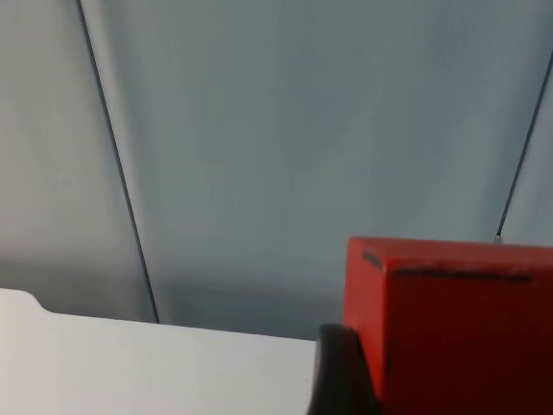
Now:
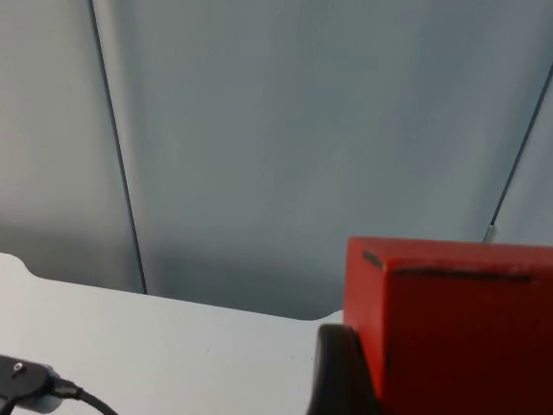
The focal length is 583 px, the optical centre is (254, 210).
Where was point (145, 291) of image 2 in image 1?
[158, 321]
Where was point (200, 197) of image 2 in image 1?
[206, 224]
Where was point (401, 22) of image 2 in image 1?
[393, 42]
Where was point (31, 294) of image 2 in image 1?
[44, 330]
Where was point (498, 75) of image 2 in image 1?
[493, 88]
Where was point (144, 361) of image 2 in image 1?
[160, 392]
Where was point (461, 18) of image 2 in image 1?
[452, 35]
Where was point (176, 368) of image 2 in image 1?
[191, 397]
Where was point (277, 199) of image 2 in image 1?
[283, 222]
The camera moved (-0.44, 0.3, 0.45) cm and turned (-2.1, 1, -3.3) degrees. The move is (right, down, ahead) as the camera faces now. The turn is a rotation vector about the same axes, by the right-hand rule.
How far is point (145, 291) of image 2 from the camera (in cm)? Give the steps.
In image 1: (158, 321)
Lens distortion: small
With the camera's turn undone = (158, 321) rotated by (2.1, -1, 3.3) degrees = (143, 293)
Parallax in x = 143 - 145 = -2 px, too small to triangulate
Estimated depth ≈ 82.2 cm
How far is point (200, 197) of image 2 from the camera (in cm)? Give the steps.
In image 1: (206, 224)
Lens distortion: small
With the camera's turn undone = (206, 224) rotated by (2.1, -1, 3.3) degrees = (196, 200)
Parallax in x = 196 - 200 = -4 px, too small to triangulate
Estimated depth ≈ 68.0 cm
